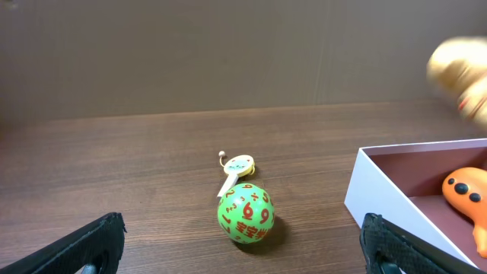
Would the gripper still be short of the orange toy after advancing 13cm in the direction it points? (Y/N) Y
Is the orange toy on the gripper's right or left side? right
